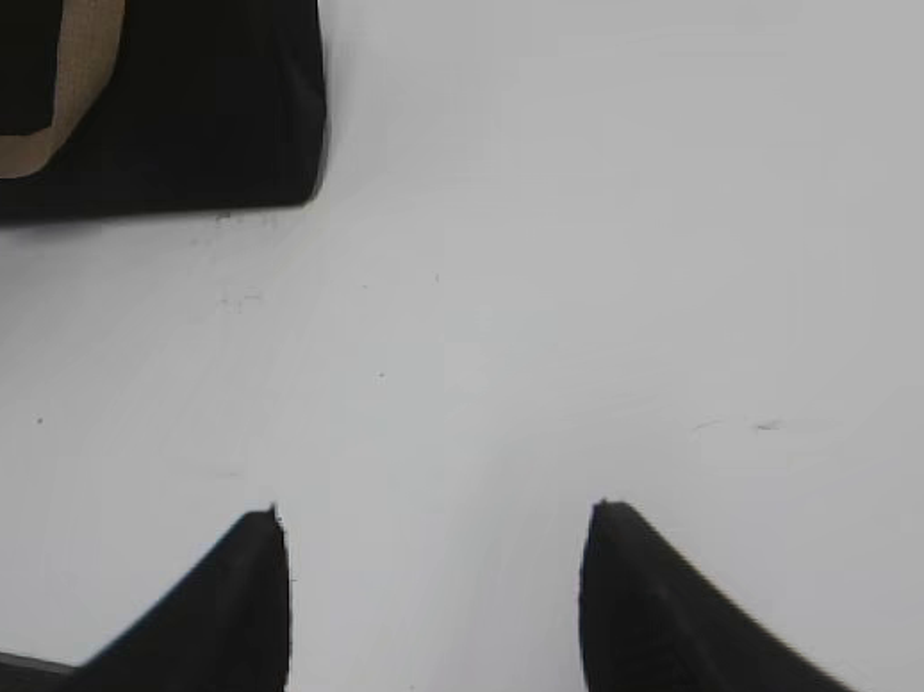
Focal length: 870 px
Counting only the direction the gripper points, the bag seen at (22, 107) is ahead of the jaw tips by 0.32 meters.
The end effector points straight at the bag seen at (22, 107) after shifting 0.18 meters left and 0.03 meters up.
